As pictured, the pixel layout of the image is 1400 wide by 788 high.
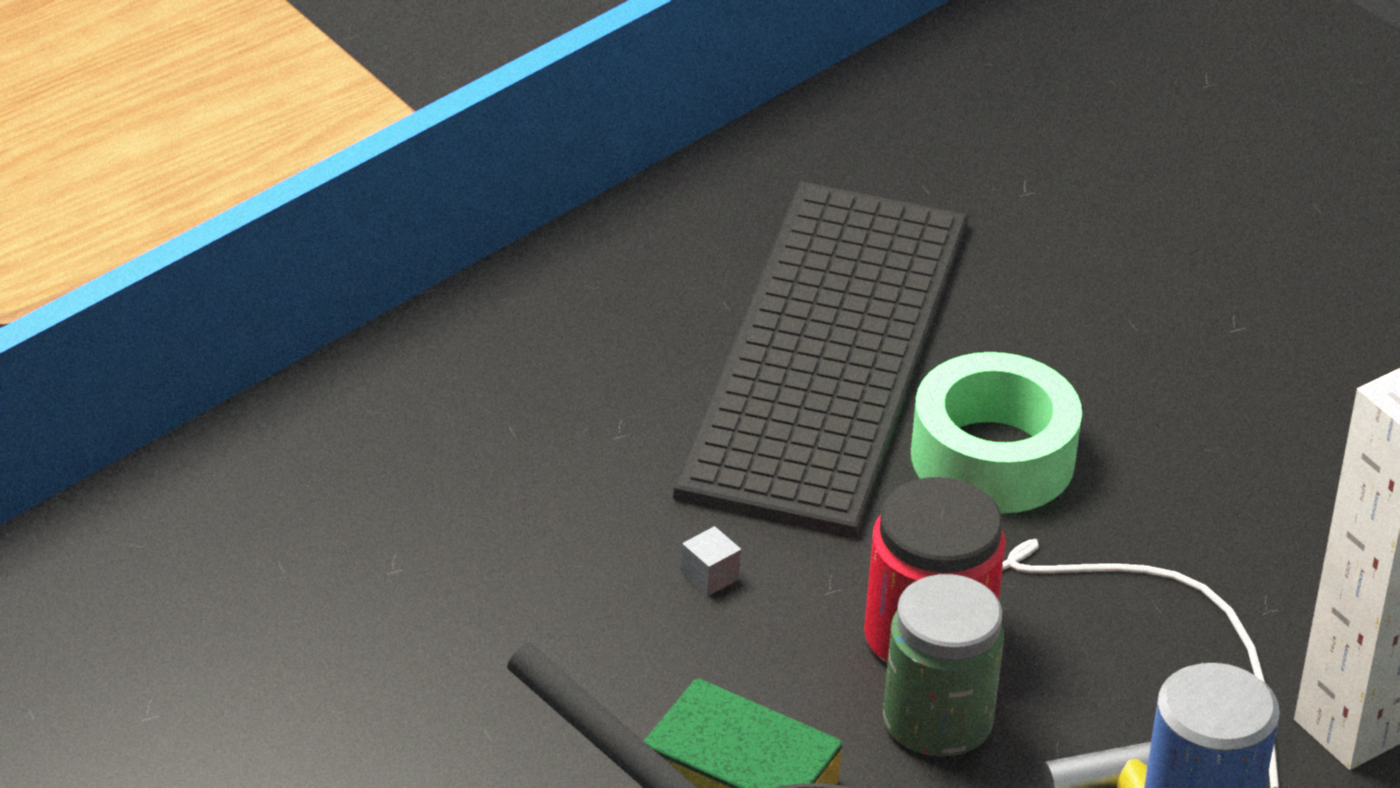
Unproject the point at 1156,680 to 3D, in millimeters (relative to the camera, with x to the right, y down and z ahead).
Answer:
(303, 190, 2828)

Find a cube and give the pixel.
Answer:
(710, 561)

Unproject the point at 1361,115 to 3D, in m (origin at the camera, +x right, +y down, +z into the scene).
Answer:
(0.514, -0.216, 3.308)

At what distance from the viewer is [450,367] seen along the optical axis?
303.7 cm

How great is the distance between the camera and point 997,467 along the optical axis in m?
2.918

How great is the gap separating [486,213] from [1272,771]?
0.733 m

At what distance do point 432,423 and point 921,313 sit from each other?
369mm

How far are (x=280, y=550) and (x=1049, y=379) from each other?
0.550 m

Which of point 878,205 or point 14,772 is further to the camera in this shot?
point 878,205

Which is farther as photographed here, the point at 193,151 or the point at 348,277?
the point at 193,151

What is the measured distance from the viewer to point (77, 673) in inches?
109.85

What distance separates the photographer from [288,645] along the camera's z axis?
9.246 feet

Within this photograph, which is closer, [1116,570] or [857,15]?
[1116,570]

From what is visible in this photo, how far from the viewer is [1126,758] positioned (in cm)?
273.6

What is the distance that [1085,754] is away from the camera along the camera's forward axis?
8.990 feet

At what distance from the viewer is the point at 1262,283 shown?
3148 mm

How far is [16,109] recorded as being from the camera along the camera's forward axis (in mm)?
3471

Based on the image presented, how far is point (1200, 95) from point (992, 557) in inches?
26.49
